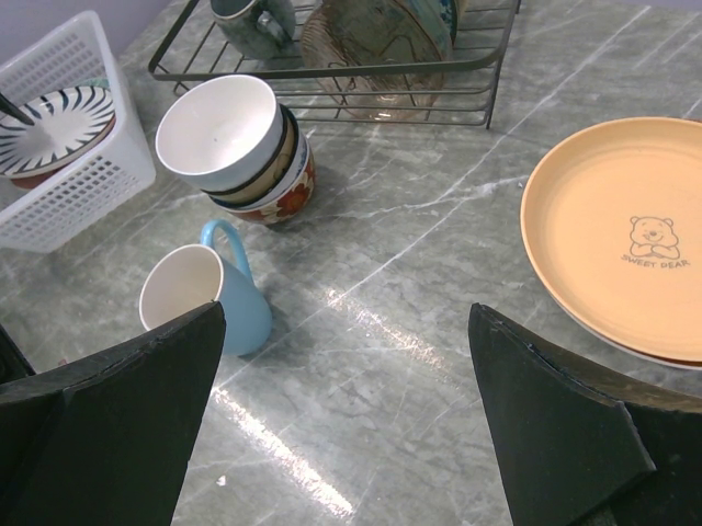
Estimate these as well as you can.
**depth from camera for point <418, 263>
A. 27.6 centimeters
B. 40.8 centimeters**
B

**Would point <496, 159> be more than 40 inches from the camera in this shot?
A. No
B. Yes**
A

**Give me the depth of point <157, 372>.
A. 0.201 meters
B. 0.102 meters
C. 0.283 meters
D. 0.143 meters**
B

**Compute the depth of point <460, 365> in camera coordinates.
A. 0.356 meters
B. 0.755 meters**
A

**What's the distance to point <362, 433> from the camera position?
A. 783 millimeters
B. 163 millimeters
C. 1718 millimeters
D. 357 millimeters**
D

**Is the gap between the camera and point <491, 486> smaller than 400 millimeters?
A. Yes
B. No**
A

